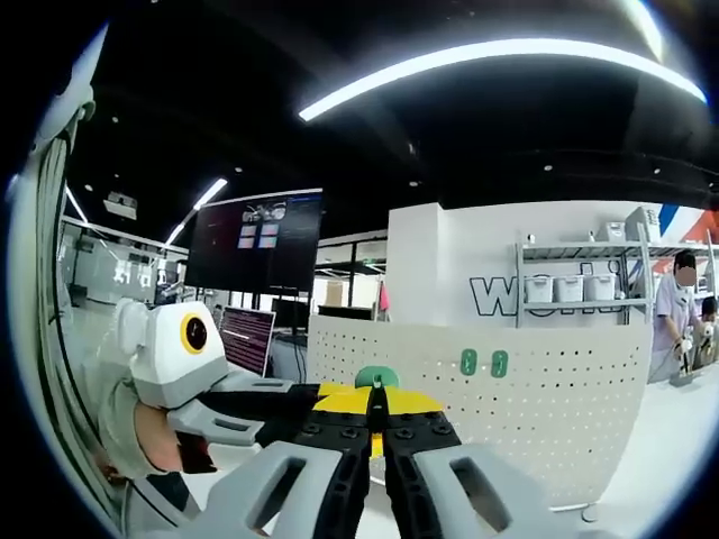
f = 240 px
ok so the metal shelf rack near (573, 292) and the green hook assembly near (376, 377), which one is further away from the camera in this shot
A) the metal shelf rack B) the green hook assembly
A) the metal shelf rack
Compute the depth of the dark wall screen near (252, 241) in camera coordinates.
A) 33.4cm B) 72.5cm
B) 72.5cm
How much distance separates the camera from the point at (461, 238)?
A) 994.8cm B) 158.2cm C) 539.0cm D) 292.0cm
D) 292.0cm
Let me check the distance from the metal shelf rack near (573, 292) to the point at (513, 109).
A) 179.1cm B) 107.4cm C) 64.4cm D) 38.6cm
A) 179.1cm
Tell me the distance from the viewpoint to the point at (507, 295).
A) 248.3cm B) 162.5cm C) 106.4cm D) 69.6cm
A) 248.3cm
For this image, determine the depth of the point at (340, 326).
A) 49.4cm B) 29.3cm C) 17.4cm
A) 49.4cm
